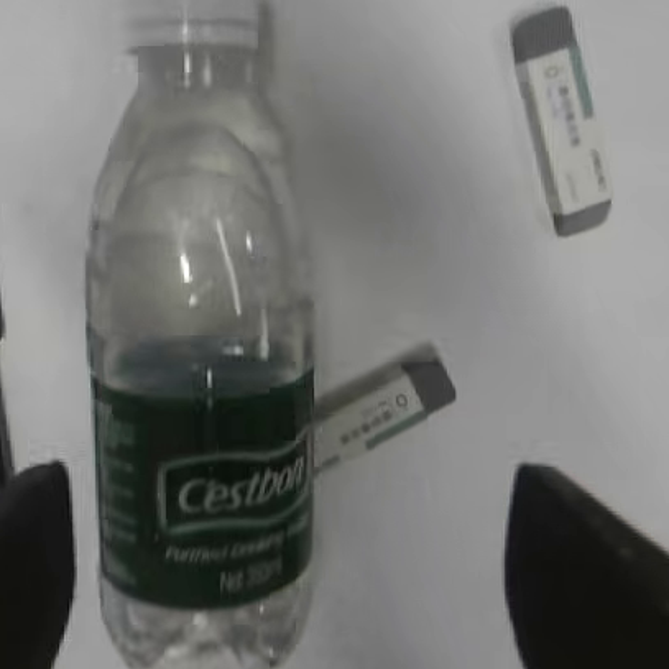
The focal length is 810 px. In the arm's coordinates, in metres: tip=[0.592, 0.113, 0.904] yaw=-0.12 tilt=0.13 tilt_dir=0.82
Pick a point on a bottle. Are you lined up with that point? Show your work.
Bottle: pixel (198, 278)
Going straight down, the gripper lands at: (258, 359)
Offset right in the image: about -0.013 m
Offset up in the image: about 0.020 m
Image right, in the arm's axes = (cos(yaw), sin(yaw)) = (cos(-0.12), sin(-0.12)) = (0.993, -0.120)
Image up, in the arm's axes = (-sin(yaw), cos(yaw)) = (0.120, 0.993)
Move = offset right * image right + offset up * image up = -0.013 * (0.993, -0.120) + 0.020 * (0.120, 0.993) = (-0.011, 0.021) m
Target = tip + move = (0.592, 0.113) + (-0.011, 0.021) = (0.581, 0.134) m
Length of the move = sqrt((-0.011)^2 + 0.021^2) = 0.024 m
Lined up (within 0.02 m)? 0.024 >= 0.02, so no
